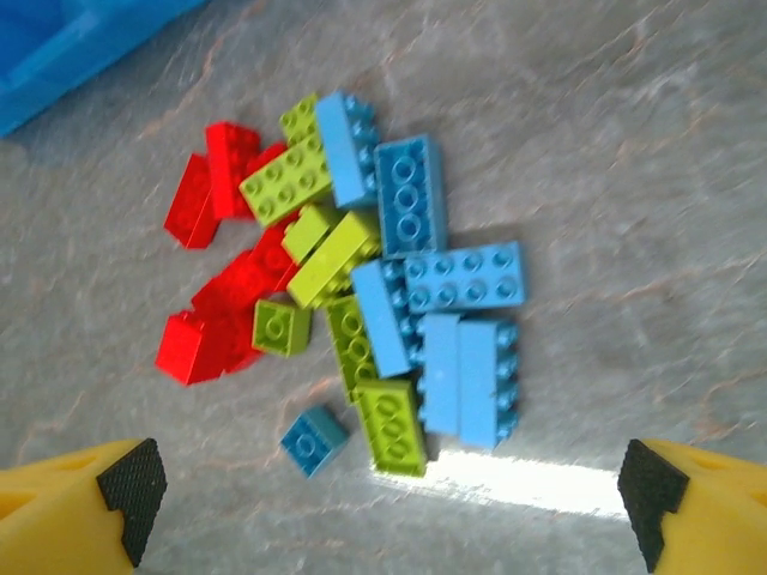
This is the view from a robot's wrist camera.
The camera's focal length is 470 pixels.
- To find the red lego at (233, 144) in a copy of this photo flipped top-to-bottom, should you look on the right or left? Answer in JSON.
- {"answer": "left"}
- After turning this image a quarter turn clockwise, is the lime brick at (385, 400) above or below the red lego at (233, 144)? Answer in JSON.
- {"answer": "below"}
